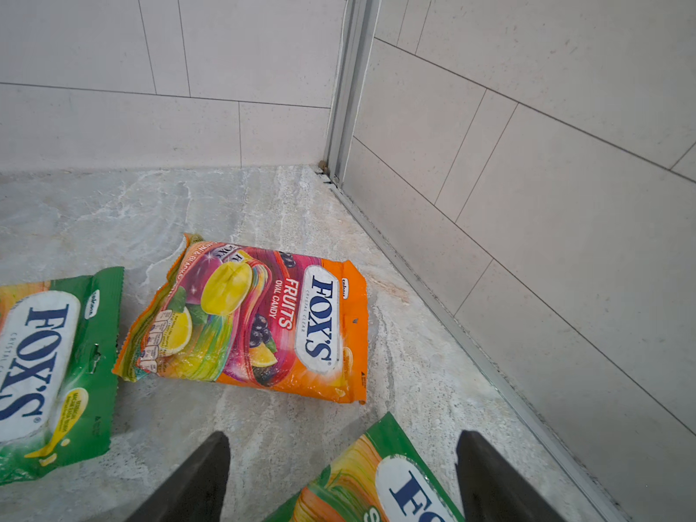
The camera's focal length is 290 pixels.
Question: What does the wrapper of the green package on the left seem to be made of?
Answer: Thin, shiny plastic film

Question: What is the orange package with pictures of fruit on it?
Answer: It is a bag of Fox's fruit-flavoured candy.

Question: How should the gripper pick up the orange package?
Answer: Grip it gently across its middle so the soft wrapper doesn't tear and the candies inside aren't crushed.

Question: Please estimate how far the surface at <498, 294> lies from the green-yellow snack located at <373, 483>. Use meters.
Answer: About 0.227 metres.

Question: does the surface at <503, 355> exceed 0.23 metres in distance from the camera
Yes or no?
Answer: Yes.

